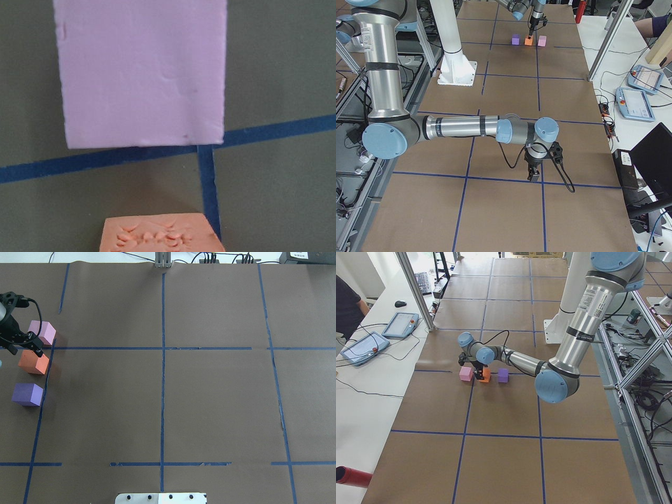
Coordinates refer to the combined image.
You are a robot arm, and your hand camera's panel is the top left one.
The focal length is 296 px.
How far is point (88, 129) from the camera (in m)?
0.114
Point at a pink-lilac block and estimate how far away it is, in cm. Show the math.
Position in the image: (142, 70)
Edges: (60, 71), (224, 71)
Span in the image = 224 - 60 = 164 px
Real span ≈ 6.2 cm
Depth = focal length * real span / span in the image = 296 * 6.2 / 164 = 11.2 cm
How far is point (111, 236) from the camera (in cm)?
14.9
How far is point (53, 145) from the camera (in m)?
0.172
